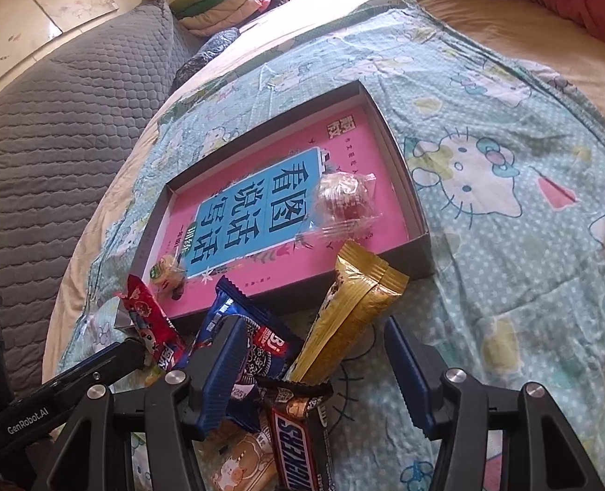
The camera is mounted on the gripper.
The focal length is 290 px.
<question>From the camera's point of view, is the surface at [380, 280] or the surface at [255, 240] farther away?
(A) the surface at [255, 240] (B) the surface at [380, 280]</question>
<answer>A</answer>
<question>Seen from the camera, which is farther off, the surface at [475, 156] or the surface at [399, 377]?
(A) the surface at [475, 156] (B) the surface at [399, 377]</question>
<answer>A</answer>
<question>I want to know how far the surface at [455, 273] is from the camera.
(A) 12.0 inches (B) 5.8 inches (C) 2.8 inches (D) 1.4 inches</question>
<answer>B</answer>
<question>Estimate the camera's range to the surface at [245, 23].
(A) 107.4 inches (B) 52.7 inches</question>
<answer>B</answer>
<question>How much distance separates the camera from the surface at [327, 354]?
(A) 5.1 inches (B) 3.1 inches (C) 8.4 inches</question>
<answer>A</answer>
